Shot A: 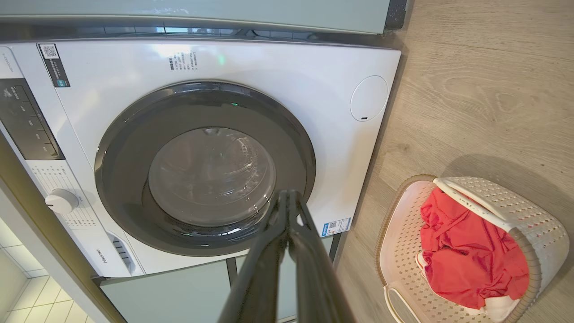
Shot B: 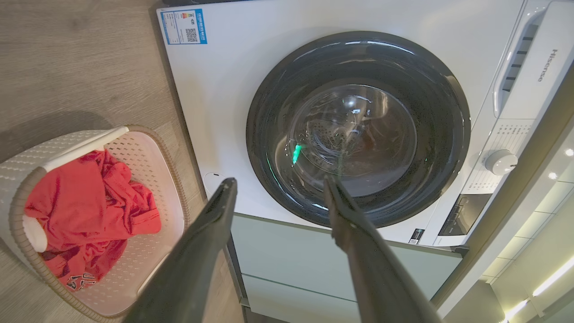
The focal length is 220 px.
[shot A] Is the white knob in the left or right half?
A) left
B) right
A) left
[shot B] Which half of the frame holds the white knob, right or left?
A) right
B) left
A) right
